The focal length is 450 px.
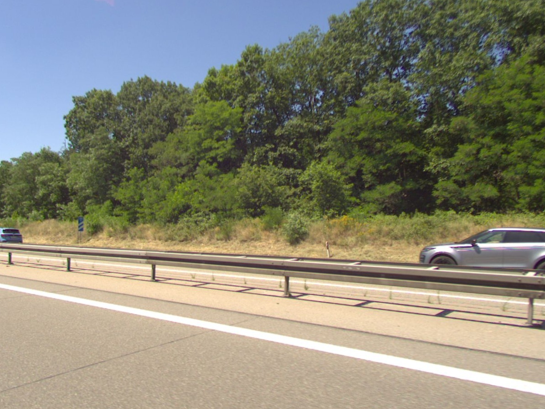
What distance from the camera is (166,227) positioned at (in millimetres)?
41545

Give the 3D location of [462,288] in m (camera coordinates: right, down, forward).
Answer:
(2.73, 1.19, 7.08)

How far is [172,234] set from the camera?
131 ft

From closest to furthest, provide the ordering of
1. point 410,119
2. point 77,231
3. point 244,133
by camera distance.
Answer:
point 410,119, point 77,231, point 244,133

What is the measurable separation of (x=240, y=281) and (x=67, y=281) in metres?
4.45

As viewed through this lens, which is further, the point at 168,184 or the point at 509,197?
the point at 168,184

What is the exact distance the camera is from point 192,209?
40.8 meters

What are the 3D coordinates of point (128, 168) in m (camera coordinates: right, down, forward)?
(-18.85, -4.64, 57.81)

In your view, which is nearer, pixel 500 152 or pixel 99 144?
pixel 500 152

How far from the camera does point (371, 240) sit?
98.9 ft

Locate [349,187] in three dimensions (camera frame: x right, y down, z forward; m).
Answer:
(5.79, -1.29, 36.48)

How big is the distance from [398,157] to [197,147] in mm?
20601

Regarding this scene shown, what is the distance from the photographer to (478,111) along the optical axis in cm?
3730

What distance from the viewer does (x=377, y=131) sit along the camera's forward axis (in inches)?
1621

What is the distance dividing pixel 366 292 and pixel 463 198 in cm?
2965

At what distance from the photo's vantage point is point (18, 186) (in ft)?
243

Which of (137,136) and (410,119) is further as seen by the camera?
(137,136)

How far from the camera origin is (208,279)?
12.2 metres

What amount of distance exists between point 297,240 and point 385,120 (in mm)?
14798

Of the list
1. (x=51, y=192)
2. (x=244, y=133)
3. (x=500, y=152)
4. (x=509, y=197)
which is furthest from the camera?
(x=51, y=192)

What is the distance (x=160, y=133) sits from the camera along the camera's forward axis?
2237 inches

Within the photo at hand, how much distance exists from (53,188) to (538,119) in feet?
206

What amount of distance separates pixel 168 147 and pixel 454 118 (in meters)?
28.7
